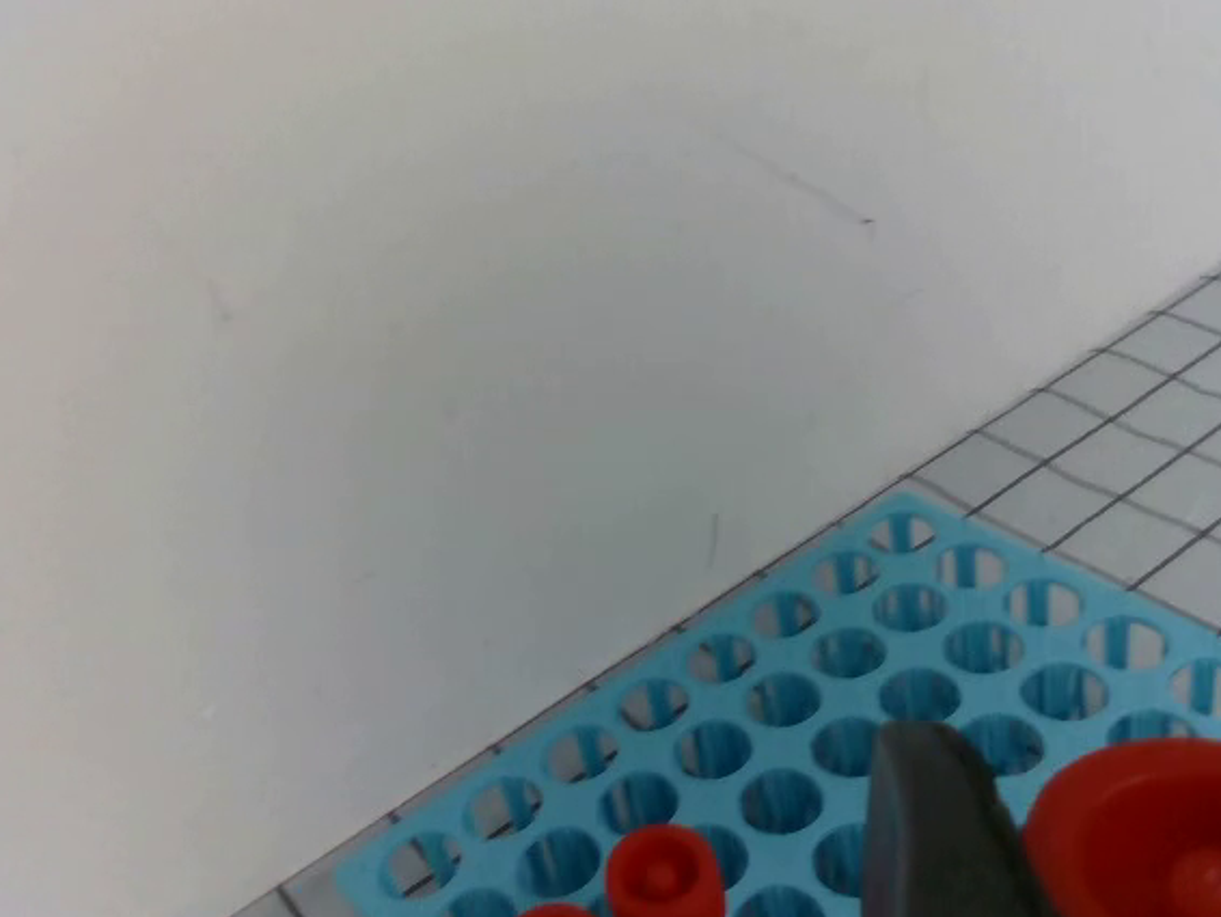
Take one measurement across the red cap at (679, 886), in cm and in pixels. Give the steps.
Real size ~ 3.0 cm
Edge pixels: (609, 904), (720, 877)
Size in the image = sqrt((720 - 609)**2 + (904 - 877)**2) = 114 px
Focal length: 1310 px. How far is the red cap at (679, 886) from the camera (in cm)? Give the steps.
Depth = focal length * real size / size in the image = 1310 * 3.0 / 114 = 34.5 cm
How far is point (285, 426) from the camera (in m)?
0.441
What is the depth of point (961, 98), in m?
0.571
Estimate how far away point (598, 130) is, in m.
0.468
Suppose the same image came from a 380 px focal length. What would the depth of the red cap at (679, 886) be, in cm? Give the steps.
Depth = focal length * real size / size in the image = 380 * 3.0 / 114 = 10.0 cm
